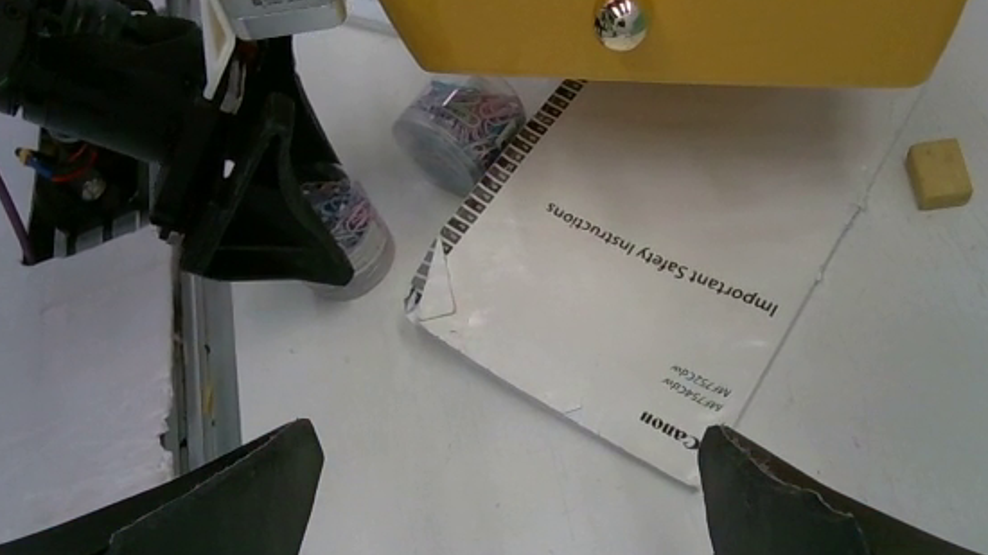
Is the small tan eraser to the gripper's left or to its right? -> Right
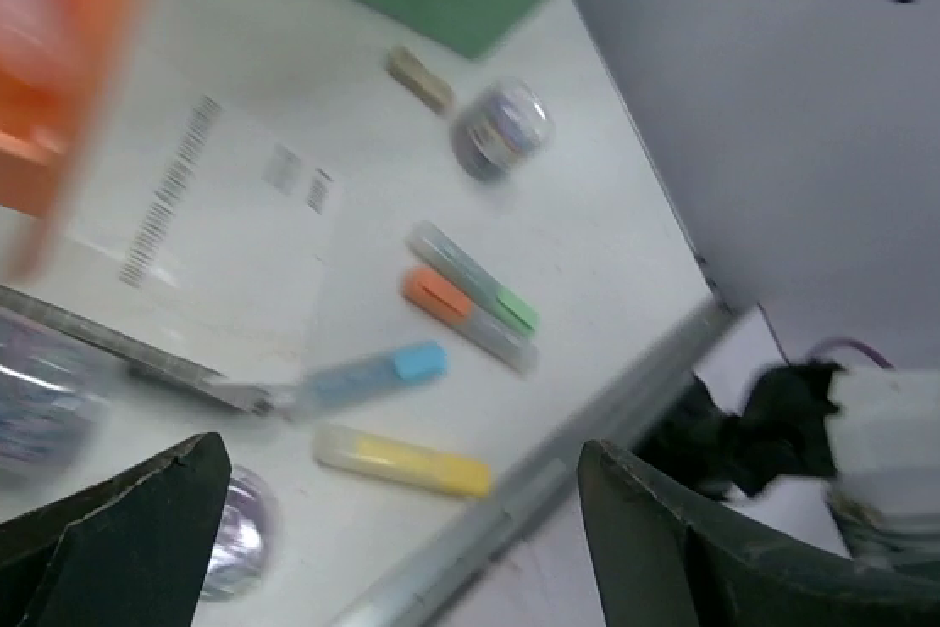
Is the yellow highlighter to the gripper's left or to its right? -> Left
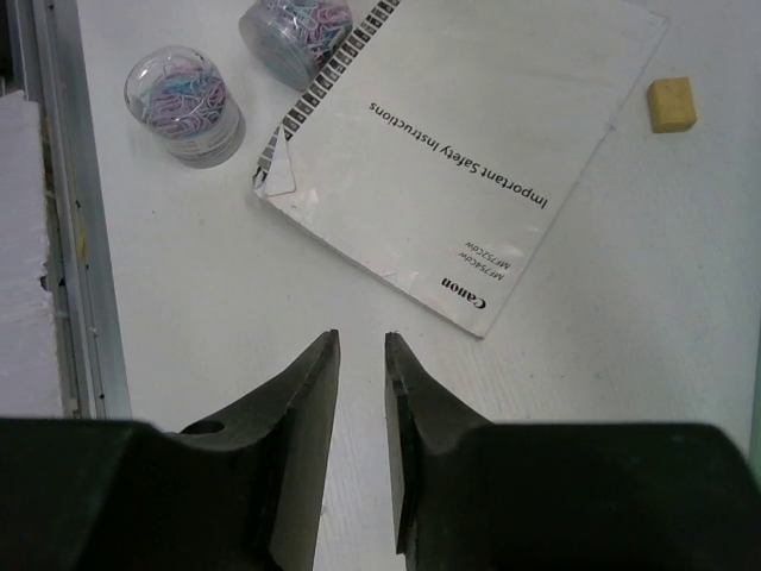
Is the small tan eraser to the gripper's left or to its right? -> Right
